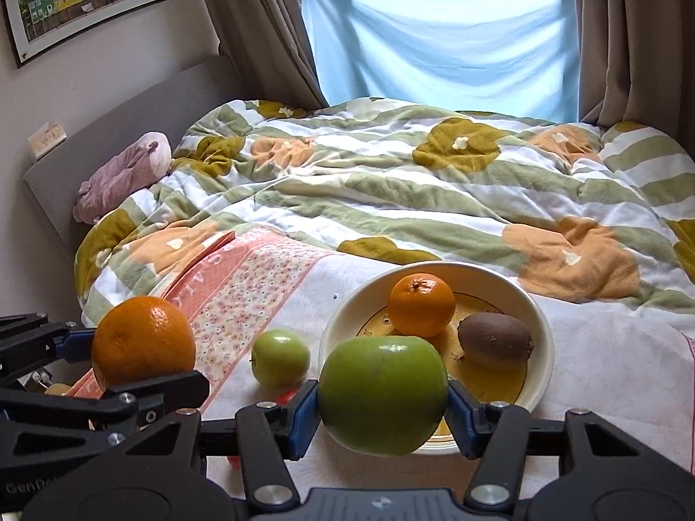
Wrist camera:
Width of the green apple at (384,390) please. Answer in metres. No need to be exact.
0.04

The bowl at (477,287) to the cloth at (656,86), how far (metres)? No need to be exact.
1.02

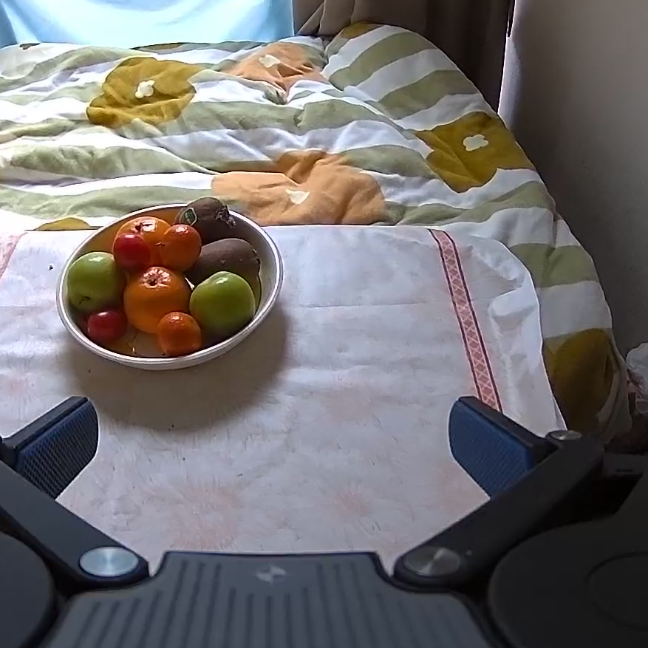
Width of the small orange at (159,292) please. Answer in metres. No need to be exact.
0.04

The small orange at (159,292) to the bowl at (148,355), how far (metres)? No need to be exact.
0.05

